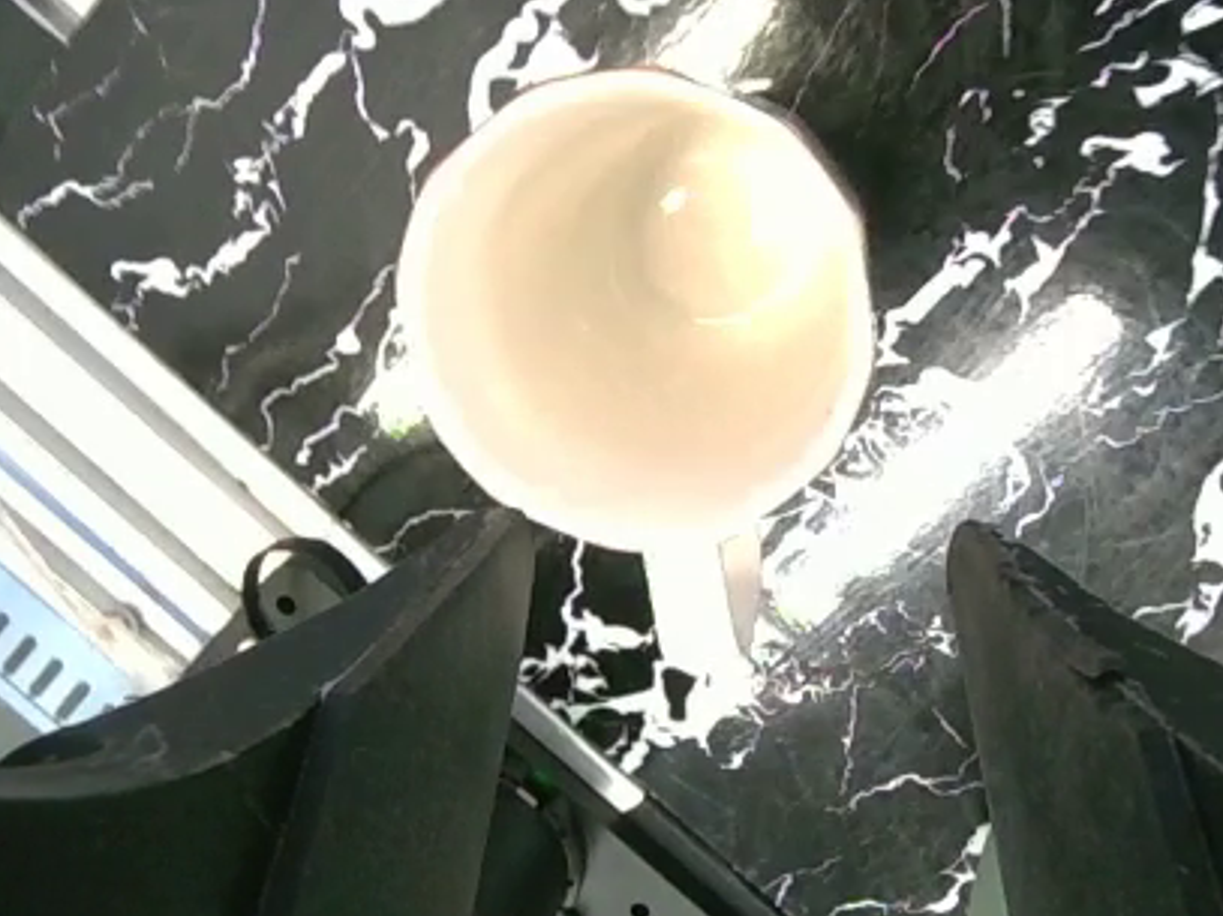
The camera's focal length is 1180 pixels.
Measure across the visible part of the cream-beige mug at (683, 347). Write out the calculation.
True span ≈ 8.0 cm
Opposite edges: (464, 146), (818, 471)
Span in pixels = √((818 − 464)² + (471 − 146)²) = 481 px
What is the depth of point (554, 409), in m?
0.22
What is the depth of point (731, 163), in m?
0.29
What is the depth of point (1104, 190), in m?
0.30
